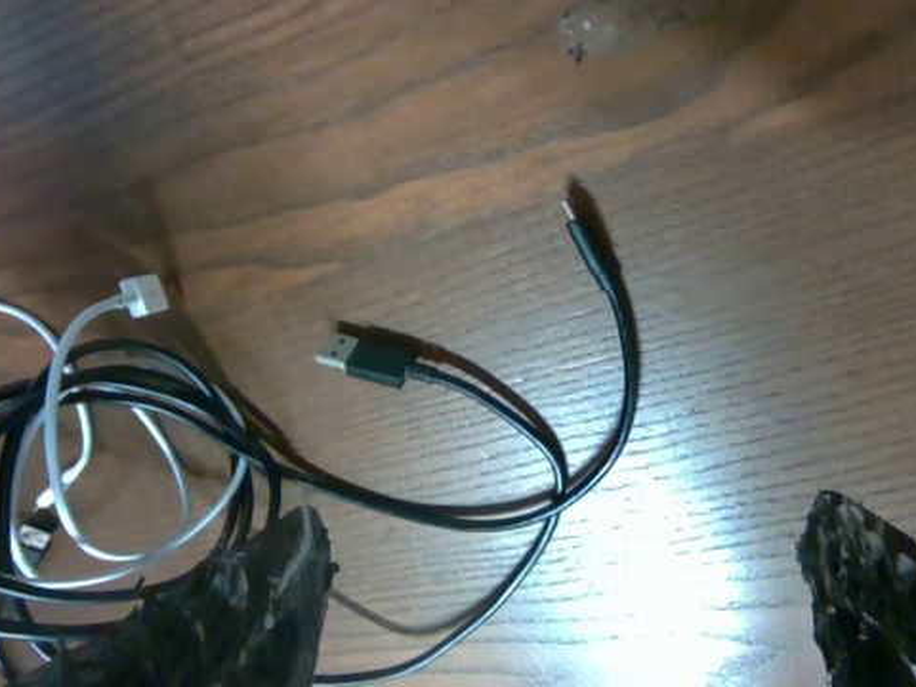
Query: The gripper tips — how far from the white plug @ (144, 296) in cm? Format: JSON
Result: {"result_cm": 20.0}
